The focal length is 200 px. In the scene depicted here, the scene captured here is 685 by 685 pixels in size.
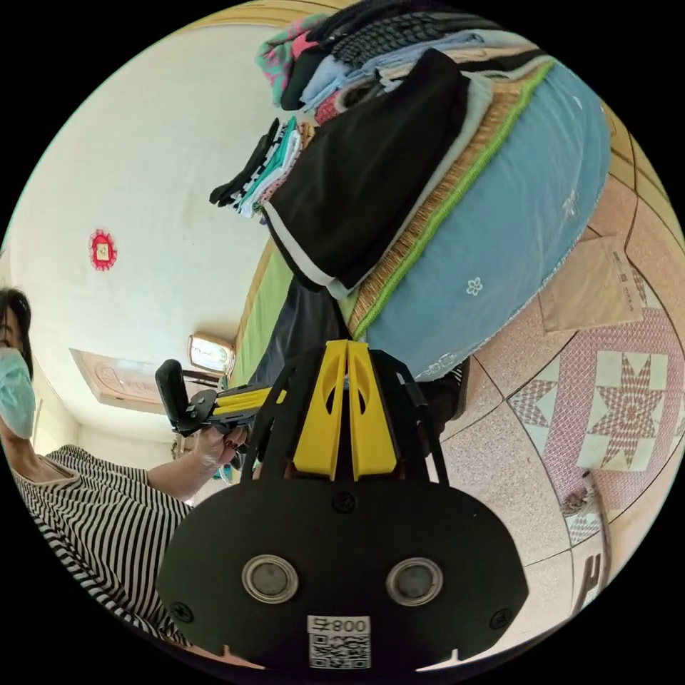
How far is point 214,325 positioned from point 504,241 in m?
1.550

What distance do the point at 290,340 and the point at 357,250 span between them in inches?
10.48

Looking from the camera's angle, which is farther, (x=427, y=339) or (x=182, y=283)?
(x=182, y=283)

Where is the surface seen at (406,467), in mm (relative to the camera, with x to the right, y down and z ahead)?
(20, 40, 57)

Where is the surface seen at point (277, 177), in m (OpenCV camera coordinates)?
(-0.185, -0.468, 0.421)

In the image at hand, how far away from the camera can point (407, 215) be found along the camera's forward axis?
187mm

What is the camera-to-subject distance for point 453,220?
16.5cm

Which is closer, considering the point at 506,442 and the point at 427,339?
the point at 427,339

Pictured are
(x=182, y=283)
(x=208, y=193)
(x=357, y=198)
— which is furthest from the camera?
(x=182, y=283)

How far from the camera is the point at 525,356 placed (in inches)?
18.87

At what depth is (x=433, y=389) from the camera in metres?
0.456

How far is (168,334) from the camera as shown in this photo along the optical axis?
3.706 ft

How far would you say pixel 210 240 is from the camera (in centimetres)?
87.0

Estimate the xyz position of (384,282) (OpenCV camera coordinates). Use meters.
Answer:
(0.046, -0.075, 0.224)

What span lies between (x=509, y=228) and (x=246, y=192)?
0.627m

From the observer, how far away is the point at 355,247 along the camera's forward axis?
0.642 feet

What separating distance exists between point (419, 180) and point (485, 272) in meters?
0.131

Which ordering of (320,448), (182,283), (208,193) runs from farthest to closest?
(182,283) > (208,193) > (320,448)

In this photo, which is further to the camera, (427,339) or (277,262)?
(277,262)

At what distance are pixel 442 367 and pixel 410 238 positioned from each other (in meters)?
0.277

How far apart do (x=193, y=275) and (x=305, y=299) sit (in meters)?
1.051

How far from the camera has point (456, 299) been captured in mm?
223

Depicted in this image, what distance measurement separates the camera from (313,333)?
1.097 feet
